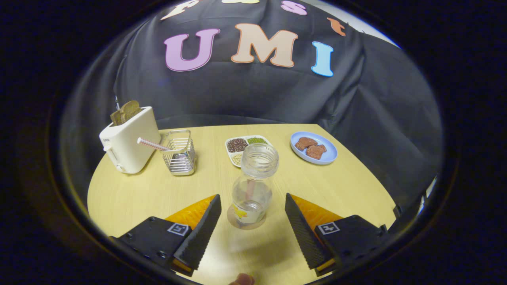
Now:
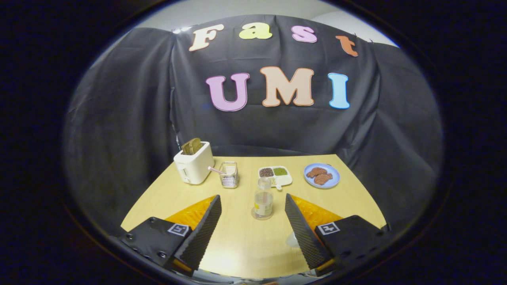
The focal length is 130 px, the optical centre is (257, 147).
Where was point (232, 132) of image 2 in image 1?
[187, 96]
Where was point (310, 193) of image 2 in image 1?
[306, 171]
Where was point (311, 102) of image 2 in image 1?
[291, 64]
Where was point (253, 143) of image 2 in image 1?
[215, 111]
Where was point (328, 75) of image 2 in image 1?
[312, 43]
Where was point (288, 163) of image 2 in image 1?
[266, 132]
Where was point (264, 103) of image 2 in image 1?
[234, 58]
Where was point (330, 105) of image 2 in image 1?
[312, 70]
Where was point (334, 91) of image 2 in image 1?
[317, 58]
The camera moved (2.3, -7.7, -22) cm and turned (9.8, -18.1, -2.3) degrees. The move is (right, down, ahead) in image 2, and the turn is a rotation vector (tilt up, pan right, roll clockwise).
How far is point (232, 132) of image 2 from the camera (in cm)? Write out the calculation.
Match in image 1: (187, 96)
Lens distortion: too large to triangulate
Depth by eye ~ 89.8 cm
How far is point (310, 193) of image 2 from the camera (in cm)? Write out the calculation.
Match in image 1: (306, 171)
Lens distortion: too large to triangulate
Depth by eye ~ 50.1 cm
